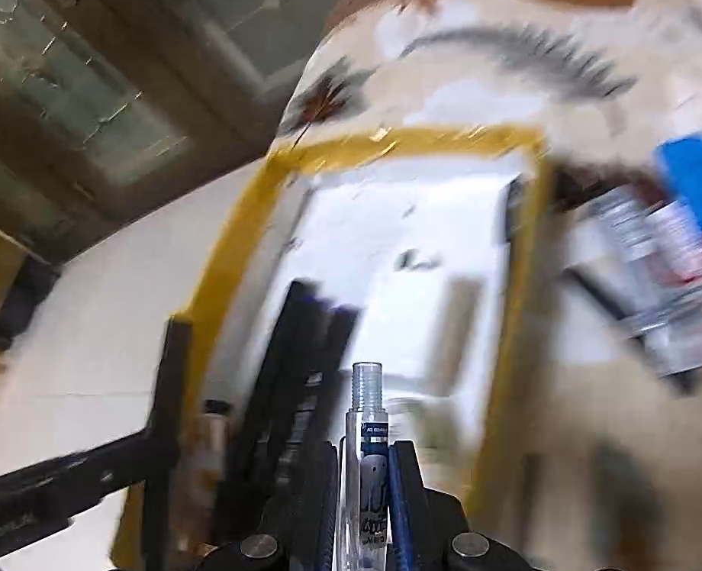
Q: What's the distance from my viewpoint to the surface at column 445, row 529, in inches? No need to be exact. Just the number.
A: 3
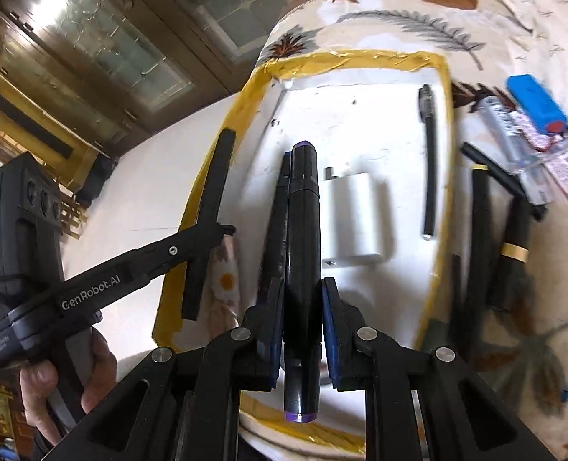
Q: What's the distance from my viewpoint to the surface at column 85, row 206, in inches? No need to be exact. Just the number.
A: 87
